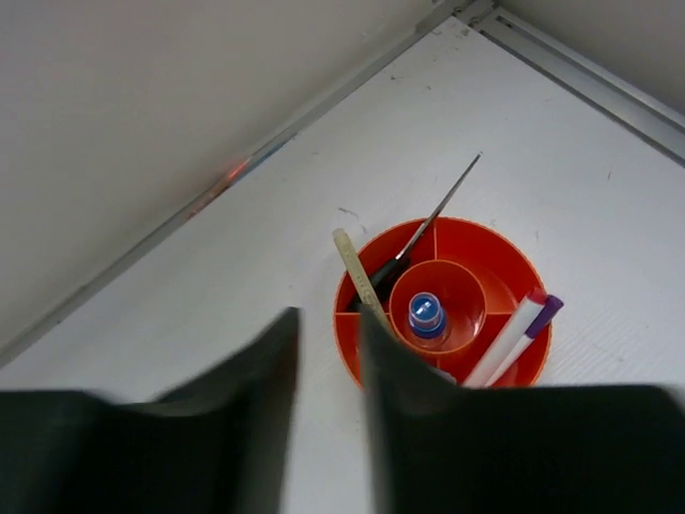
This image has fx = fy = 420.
The approach depth from the fingertips to the blue cap is about 5.2 cm.
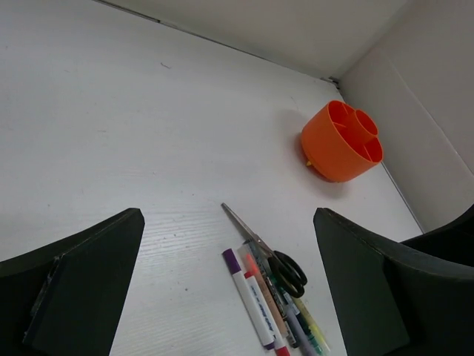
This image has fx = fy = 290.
The approach depth from the fingertips to the purple cap at 232,265 is about 6.3 cm.
